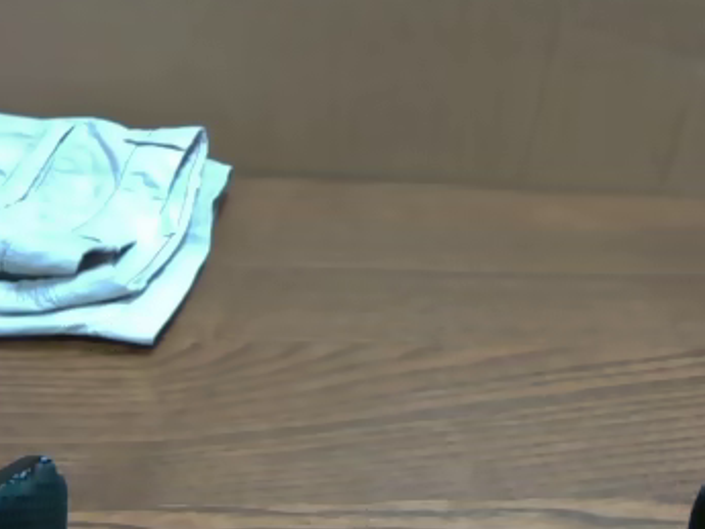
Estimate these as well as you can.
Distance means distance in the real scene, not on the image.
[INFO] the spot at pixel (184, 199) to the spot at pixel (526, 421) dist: 296 millimeters
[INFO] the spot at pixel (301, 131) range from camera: 605 millimeters
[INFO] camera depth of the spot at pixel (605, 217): 593 millimeters
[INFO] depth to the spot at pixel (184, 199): 503 millimeters
